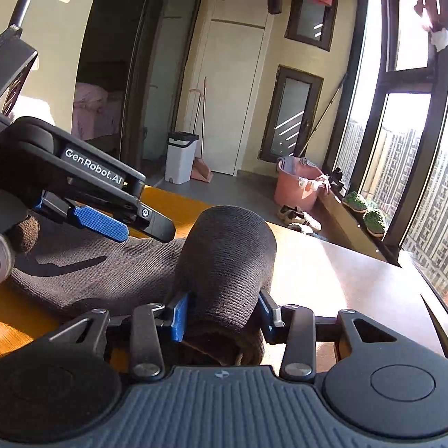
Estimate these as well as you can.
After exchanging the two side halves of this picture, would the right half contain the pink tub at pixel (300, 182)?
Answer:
no
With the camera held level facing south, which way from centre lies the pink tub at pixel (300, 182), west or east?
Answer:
west
